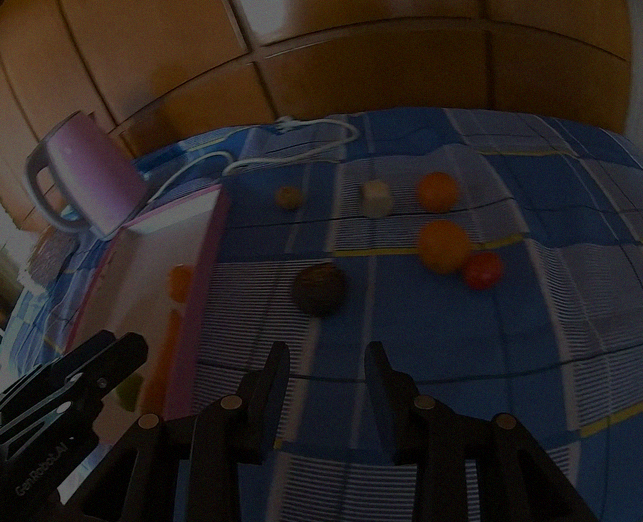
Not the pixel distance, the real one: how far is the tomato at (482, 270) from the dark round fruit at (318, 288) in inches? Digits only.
4.5
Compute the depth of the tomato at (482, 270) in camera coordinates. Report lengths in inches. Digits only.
6.6
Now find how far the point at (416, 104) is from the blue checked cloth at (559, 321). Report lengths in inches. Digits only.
16.3
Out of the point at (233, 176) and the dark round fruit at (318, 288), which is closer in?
dark round fruit at (318, 288)
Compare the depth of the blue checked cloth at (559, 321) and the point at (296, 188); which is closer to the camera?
blue checked cloth at (559, 321)
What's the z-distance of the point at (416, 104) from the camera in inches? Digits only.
16.1
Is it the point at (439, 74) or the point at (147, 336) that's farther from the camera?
point at (439, 74)
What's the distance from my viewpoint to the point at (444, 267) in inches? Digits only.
7.1
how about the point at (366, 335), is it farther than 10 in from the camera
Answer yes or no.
No.
